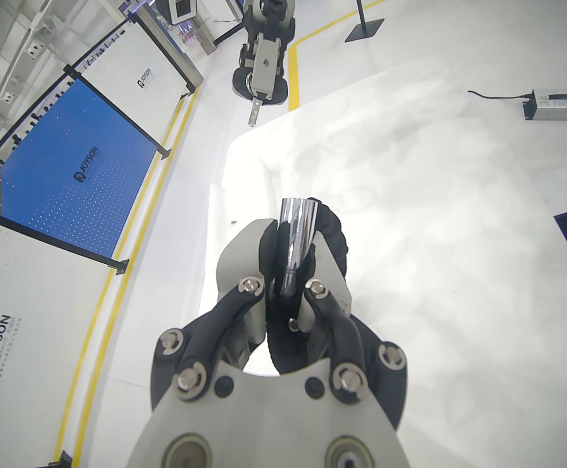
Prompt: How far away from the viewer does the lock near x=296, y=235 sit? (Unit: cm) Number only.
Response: 10.8

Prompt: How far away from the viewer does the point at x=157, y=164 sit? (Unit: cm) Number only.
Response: 260.2

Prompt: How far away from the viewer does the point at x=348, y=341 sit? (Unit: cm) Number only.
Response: 7.0

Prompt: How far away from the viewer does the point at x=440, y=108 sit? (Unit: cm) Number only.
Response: 39.2

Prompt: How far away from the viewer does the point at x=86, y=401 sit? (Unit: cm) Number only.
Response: 140.0

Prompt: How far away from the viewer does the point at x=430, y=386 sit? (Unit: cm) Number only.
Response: 23.8

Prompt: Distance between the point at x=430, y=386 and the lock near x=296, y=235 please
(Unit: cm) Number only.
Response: 28.4

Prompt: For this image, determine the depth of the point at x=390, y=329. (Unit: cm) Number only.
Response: 28.5

